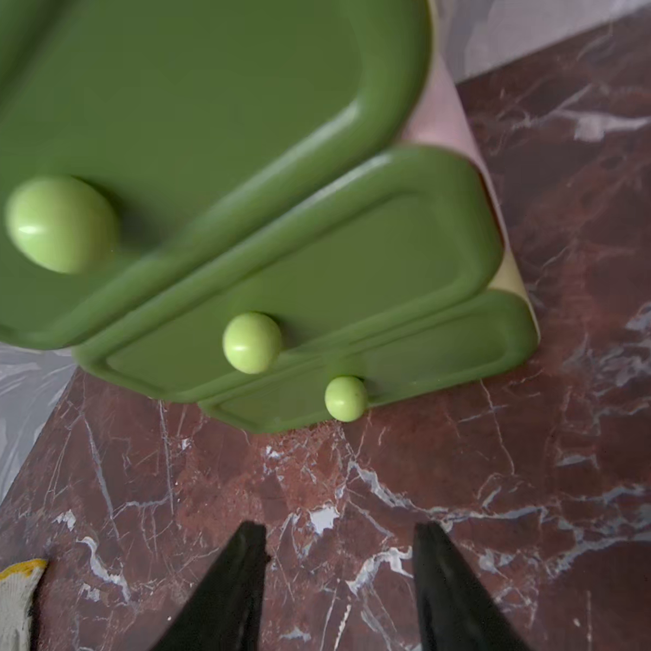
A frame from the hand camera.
Query: which direction in depth does the bottom drawer at <473, 340> travel to get to the round pale-green knob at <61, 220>: farther from the camera or closer to it?
Result: closer
Query: Determine whether the bottom drawer at <473, 340> must move left or right to become horizontally centred in the image.
Result: left
Query: Which direction should the gripper move sideways to give the round pale-green knob a wide berth?
Result: right
Query: can you tell me if the round pale-green knob is down or up from the bottom drawer at <473, 340> in the picture?
Result: up
